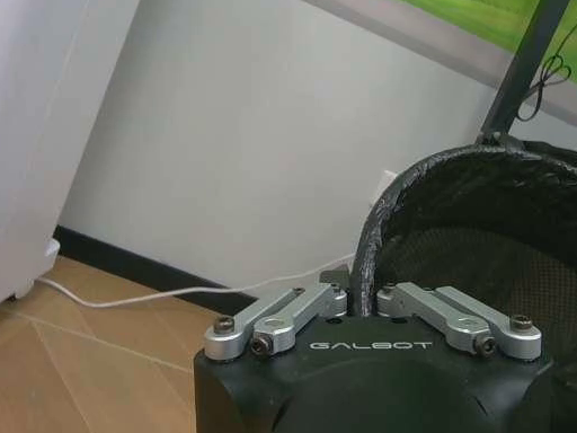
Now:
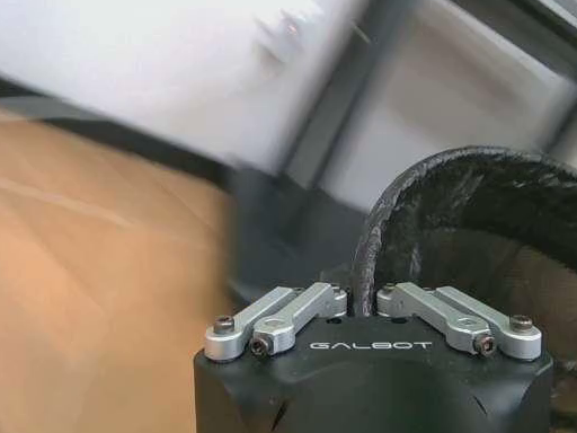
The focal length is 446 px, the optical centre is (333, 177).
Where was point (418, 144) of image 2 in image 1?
hidden
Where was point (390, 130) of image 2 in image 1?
hidden
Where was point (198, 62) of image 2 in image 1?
[314, 237]
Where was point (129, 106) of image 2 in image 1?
[254, 279]
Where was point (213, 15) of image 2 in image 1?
[327, 197]
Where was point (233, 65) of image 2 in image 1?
[344, 238]
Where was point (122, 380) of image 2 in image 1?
out of view
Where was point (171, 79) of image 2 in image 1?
[291, 253]
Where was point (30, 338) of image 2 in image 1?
out of view
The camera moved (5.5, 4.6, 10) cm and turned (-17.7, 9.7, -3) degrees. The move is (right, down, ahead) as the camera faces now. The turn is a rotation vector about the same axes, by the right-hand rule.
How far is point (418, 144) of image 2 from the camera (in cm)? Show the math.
In image 1: hidden, so can't triangulate
Estimated depth ≈ 106.4 cm
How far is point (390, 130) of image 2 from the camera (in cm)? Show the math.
In image 1: hidden, so can't triangulate
Estimated depth ≈ 103.0 cm
